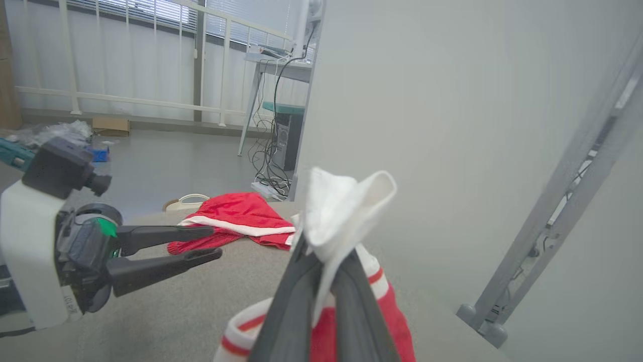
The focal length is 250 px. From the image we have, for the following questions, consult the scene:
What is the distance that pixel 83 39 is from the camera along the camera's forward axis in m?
2.140

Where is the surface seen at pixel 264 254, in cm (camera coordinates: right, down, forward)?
(-10.5, 9.9, 46.0)

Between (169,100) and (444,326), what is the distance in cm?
315.7

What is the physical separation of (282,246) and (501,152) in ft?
1.743

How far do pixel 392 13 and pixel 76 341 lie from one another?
3.436ft

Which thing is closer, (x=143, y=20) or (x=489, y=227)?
(x=489, y=227)

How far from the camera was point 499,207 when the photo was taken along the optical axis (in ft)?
1.868

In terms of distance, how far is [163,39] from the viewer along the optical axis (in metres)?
2.450

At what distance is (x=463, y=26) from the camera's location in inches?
23.92

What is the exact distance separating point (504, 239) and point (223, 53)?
9.978ft

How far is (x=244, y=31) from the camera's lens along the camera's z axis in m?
2.625

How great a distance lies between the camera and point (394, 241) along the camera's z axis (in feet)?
2.706

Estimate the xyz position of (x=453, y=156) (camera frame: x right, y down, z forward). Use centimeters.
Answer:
(34.9, -11.7, 65.0)

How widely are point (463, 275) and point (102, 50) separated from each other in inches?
131.69

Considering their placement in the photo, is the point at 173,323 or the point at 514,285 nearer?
the point at 173,323

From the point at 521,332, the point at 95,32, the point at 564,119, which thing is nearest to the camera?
the point at 564,119

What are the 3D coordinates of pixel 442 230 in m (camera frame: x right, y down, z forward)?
(0.336, 0.081, 0.688)

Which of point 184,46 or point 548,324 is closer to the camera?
point 548,324

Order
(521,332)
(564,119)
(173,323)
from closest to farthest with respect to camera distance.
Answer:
(173,323) → (564,119) → (521,332)

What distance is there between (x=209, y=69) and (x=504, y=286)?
3097 millimetres

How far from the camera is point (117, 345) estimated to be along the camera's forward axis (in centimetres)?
27.3

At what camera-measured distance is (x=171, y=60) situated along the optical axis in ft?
8.161

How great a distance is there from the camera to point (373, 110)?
2.854ft
